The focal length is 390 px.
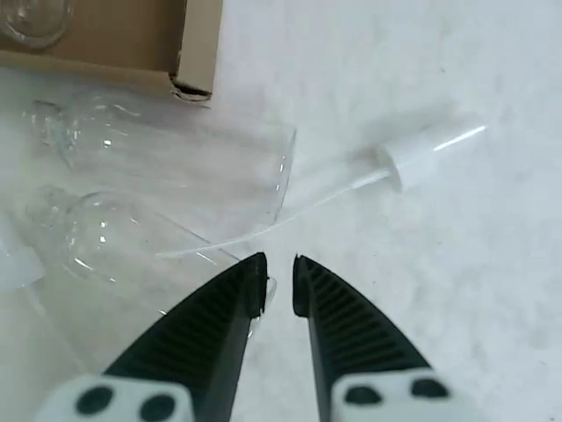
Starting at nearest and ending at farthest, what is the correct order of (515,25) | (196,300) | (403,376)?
1. (403,376)
2. (196,300)
3. (515,25)

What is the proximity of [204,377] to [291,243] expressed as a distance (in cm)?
11.8

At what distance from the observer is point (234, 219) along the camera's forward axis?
19.6 cm

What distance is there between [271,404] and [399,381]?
0.156 meters

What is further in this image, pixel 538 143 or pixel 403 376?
pixel 538 143

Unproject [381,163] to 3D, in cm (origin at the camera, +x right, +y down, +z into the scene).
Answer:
(4.4, -2.3, 18.9)

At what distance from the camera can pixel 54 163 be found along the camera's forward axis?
19.2 cm

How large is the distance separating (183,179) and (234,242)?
39 mm

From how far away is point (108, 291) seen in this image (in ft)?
0.664

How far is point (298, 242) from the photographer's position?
0.649ft

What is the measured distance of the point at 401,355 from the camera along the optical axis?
0.089 m

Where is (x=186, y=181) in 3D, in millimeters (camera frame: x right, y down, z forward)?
(-50, -15, 193)

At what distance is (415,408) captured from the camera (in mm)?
73

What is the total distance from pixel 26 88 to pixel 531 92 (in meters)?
0.237

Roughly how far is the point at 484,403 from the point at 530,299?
62 millimetres

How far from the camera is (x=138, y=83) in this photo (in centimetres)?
15.9

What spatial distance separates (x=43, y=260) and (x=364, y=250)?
162 millimetres

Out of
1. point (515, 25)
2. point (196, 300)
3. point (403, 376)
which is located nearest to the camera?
point (403, 376)

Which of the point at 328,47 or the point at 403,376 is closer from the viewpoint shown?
the point at 403,376

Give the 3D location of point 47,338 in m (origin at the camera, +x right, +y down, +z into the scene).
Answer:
(-0.126, 0.066, 0.206)

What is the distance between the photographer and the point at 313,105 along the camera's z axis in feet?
0.610

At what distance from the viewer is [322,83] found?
18.4 centimetres
